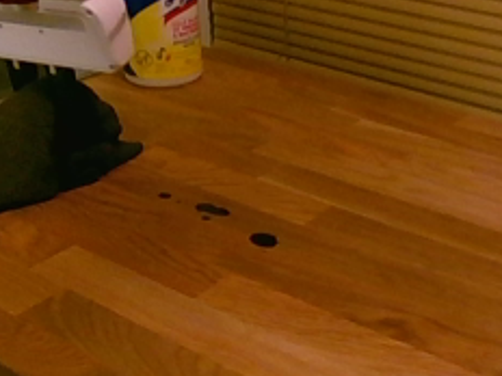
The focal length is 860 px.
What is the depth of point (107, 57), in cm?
78.9
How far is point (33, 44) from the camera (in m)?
0.81
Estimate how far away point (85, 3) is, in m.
0.76
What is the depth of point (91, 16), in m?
0.76
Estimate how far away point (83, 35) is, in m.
0.79
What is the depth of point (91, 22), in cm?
77.1
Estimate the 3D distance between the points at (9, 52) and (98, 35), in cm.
10.6
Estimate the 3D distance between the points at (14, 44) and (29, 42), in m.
0.02
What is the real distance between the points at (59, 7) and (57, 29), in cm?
2.6
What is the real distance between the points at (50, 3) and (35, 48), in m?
0.06
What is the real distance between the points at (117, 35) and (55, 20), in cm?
6.3
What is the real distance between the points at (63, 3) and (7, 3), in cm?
5.7
